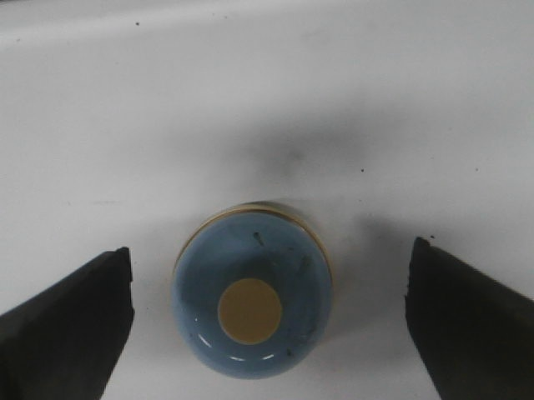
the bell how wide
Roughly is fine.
A gripper closing on the bell needs an opening of about 0.06m.
